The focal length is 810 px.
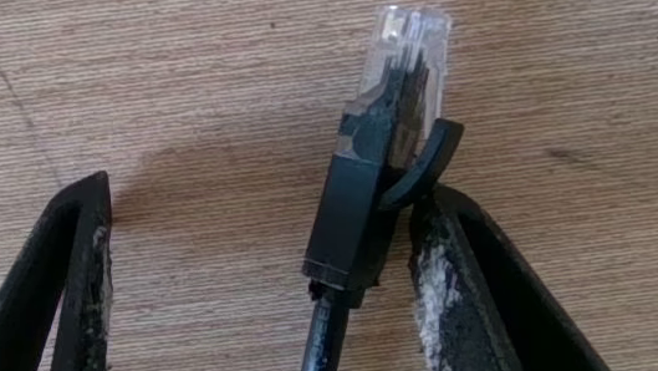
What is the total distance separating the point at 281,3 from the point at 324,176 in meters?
0.03

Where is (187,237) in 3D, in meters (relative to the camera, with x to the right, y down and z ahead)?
(-0.024, 0.009, 0.135)

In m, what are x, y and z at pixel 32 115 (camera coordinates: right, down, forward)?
(-0.049, -0.012, 0.129)

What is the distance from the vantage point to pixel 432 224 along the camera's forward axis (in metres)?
0.13

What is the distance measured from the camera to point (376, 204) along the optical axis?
0.12 m

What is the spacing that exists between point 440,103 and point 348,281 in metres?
0.03

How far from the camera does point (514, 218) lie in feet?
0.47

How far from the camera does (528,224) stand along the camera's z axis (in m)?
0.14

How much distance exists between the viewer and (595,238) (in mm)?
145

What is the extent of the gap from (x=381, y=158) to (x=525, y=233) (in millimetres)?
35

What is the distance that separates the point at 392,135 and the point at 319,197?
0.02 metres

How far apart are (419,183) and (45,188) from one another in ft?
0.20

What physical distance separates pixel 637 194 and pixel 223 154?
2.75 inches

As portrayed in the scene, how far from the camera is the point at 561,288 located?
145mm

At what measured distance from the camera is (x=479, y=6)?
13.6cm

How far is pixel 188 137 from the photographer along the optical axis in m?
0.13

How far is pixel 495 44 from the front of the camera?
138 mm

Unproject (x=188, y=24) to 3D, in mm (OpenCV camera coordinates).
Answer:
(-23, -26, 130)
